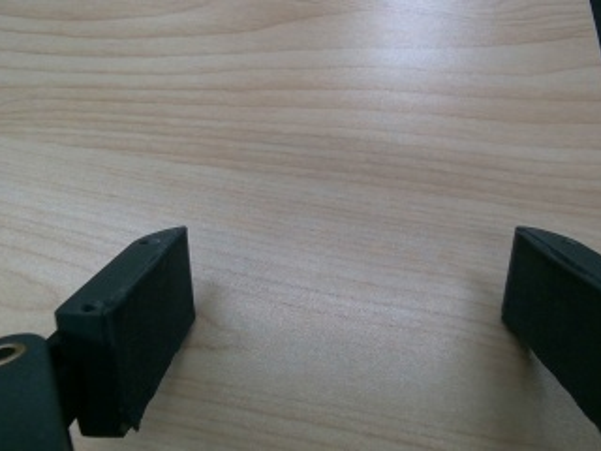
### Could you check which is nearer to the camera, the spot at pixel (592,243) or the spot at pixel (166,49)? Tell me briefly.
I'd say the spot at pixel (592,243).

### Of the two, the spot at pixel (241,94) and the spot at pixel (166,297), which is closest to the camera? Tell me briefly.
It looks like the spot at pixel (166,297) is nearer.

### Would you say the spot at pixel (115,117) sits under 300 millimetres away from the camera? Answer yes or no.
Yes

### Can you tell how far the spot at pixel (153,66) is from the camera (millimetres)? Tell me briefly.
About 149 millimetres from the camera.

